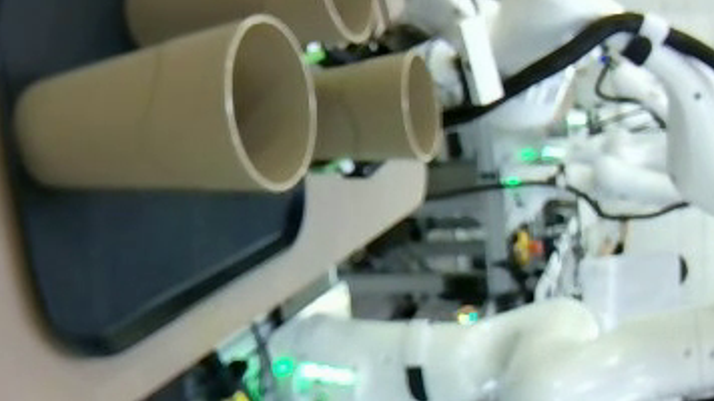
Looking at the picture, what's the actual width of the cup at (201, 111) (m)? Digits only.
0.072

